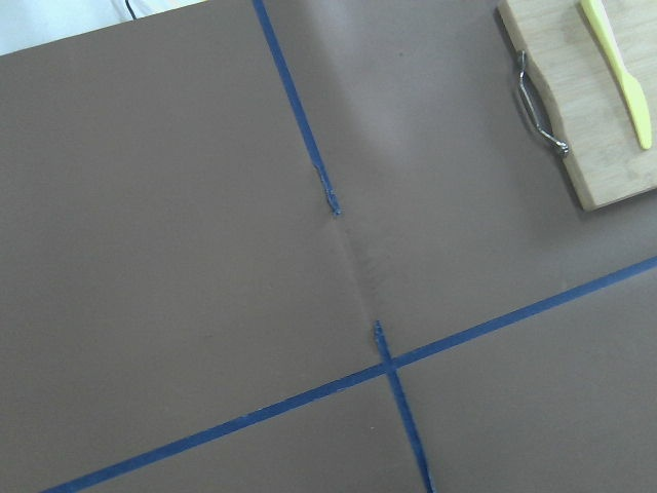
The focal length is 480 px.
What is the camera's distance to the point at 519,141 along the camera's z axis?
19.04 inches

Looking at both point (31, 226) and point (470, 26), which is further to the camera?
point (470, 26)

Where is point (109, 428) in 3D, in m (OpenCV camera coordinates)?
(-0.184, 0.150, 0.398)

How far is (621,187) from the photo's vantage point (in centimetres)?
46.8

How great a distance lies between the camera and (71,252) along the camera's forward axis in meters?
0.420

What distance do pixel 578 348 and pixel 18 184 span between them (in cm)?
53.7

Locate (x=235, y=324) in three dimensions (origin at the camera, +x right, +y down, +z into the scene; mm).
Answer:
(-83, 66, 424)

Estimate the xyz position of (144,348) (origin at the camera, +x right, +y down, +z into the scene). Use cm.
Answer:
(-16.0, 8.6, 41.2)

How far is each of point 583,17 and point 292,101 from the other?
0.316 m

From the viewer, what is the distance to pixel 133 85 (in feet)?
1.488

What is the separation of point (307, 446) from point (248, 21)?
40.8 centimetres

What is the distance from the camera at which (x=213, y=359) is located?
417 millimetres

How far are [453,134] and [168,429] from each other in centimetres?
38.0

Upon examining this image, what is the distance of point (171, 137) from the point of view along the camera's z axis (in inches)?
17.65

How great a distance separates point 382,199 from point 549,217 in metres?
0.169

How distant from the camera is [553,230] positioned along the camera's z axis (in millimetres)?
471

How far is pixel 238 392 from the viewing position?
41.4 cm

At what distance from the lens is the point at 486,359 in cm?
44.2

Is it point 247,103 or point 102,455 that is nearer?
point 102,455

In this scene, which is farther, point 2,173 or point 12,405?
point 2,173

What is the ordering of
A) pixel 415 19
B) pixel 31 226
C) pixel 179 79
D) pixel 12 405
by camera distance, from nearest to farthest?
pixel 12 405 → pixel 31 226 → pixel 179 79 → pixel 415 19

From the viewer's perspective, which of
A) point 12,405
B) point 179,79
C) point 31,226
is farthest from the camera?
point 179,79

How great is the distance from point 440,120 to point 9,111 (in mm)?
408
